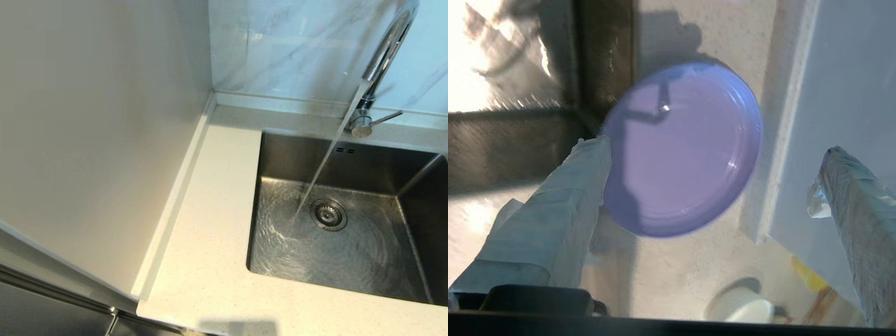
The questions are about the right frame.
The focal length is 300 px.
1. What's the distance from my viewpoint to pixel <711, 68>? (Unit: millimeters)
about 308 millimeters
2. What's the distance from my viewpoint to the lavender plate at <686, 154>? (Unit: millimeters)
about 352 millimeters
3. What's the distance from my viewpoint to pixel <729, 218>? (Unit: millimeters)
about 425 millimeters
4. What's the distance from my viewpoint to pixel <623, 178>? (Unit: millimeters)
about 322 millimeters
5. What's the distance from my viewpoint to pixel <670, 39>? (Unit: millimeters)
about 306 millimeters
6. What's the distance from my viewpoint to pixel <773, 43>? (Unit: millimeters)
about 342 millimeters
